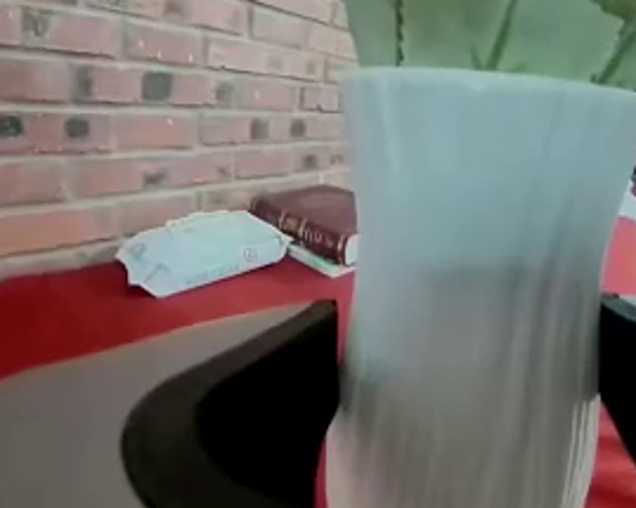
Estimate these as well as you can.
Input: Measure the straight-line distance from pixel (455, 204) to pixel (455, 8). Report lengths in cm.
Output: 4.2 cm
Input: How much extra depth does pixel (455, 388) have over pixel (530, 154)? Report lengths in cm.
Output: 3.0 cm
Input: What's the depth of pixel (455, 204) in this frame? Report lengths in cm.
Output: 7.2 cm
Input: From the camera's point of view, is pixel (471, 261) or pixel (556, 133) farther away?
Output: pixel (471, 261)
